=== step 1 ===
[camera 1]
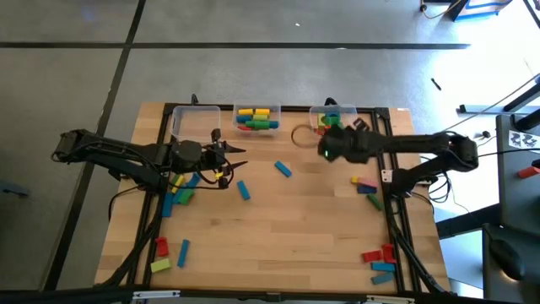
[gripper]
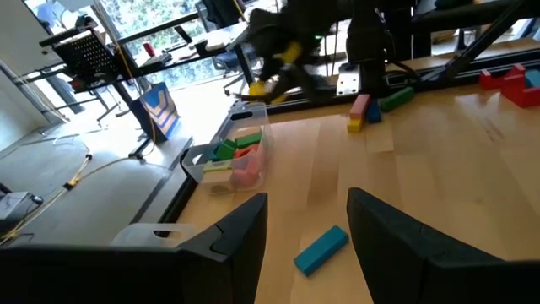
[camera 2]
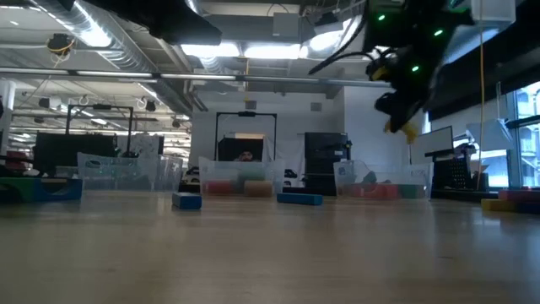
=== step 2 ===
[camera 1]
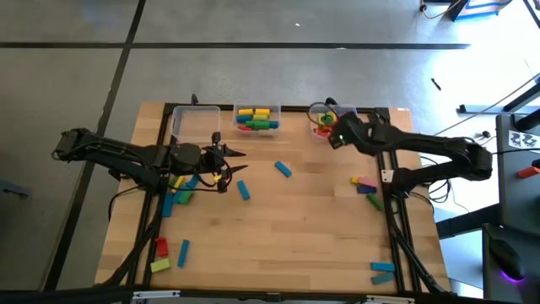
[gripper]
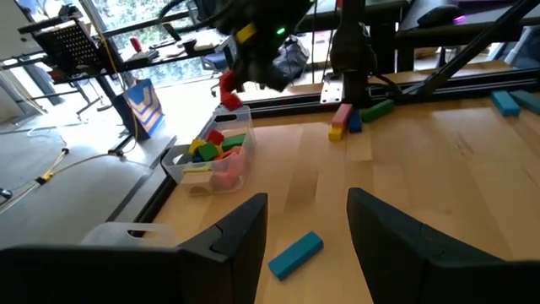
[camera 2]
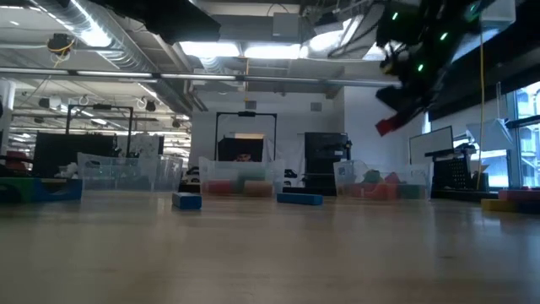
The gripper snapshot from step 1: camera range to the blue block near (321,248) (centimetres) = 35.2
